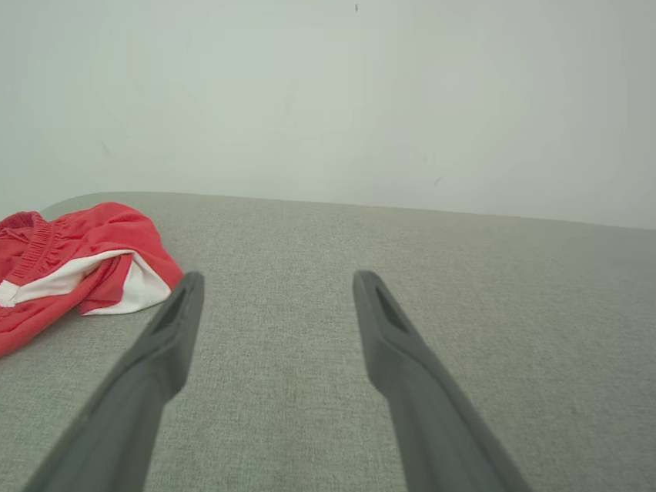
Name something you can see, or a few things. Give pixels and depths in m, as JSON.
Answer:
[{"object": "crumpled garment", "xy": [13, 288], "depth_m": 0.243}]

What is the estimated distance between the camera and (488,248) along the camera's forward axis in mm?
420

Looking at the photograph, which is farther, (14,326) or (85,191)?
(85,191)

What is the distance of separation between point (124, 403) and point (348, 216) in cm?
41.1

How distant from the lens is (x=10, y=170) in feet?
1.963

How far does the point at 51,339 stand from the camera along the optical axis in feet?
0.744

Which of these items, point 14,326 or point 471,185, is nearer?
point 14,326

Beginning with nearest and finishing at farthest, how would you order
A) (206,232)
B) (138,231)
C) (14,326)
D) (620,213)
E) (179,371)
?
(179,371)
(14,326)
(138,231)
(206,232)
(620,213)

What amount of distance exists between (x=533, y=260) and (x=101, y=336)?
0.404 metres

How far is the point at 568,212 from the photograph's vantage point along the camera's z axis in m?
0.745

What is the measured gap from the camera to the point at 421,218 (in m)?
0.488

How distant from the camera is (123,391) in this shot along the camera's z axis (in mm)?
62

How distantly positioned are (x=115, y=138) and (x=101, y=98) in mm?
66

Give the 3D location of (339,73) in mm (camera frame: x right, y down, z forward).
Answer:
(17, -268, 604)

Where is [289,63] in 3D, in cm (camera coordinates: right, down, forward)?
(-6.1, -28.3, 59.0)

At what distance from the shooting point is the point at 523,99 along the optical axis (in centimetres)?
65.2

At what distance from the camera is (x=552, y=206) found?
73.8cm

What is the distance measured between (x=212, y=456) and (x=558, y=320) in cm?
28.2
